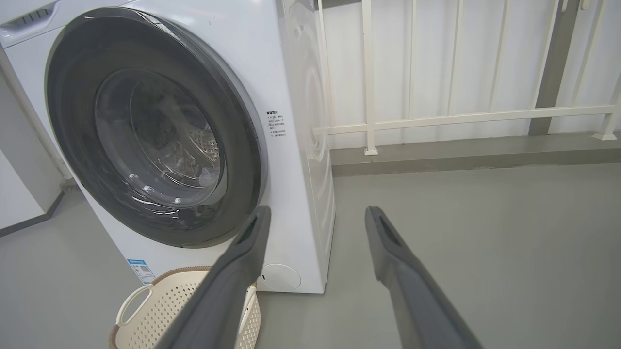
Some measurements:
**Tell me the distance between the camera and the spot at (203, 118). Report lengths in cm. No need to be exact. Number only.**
48

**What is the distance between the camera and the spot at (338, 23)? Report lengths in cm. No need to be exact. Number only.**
108

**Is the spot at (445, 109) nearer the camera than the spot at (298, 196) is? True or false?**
False

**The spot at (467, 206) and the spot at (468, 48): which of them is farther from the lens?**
spot at (468, 48)

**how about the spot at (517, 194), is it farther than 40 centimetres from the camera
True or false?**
True

